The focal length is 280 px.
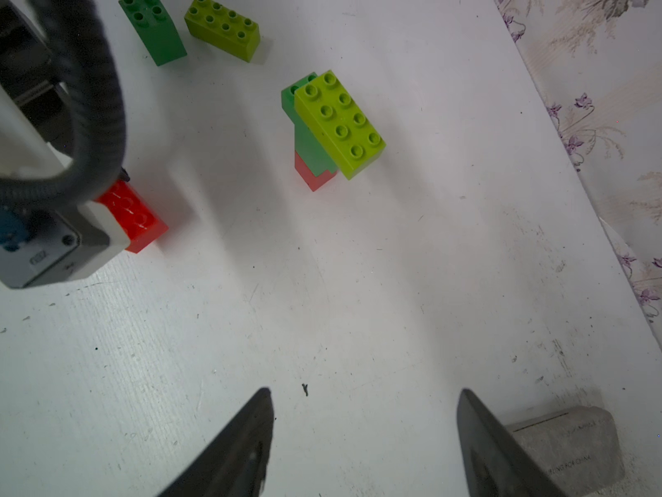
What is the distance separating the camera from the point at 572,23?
13.15 inches

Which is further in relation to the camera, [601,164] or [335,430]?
[601,164]

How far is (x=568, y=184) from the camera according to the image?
354mm

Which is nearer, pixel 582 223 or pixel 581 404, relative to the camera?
pixel 581 404

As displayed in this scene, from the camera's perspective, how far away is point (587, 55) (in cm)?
33.0

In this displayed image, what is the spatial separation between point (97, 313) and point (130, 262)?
0.046 m

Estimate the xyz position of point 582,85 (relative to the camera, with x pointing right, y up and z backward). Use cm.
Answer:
(34.5, 20.8, -34.5)

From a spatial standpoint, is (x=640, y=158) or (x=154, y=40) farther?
(x=640, y=158)

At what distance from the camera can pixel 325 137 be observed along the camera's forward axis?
0.629 feet

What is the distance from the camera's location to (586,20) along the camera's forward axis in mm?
319

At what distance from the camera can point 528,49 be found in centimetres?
38.9

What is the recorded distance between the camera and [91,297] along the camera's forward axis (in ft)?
0.861

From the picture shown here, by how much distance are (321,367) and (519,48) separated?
1.677 feet

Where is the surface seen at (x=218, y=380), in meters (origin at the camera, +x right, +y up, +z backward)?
(-0.100, -0.111, -0.264)

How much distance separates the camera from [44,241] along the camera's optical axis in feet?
0.435

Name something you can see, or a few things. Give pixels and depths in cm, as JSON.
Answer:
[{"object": "lime brick", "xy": [222, 27], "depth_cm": 29.7}, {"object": "grey block", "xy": [568, 447], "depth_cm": 26.3}, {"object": "part-built spoon", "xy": [336, 125], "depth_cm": 18.7}, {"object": "loose dark green brick", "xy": [154, 31], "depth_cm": 27.2}]

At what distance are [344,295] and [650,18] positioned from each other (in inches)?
17.39

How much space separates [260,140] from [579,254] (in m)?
0.421
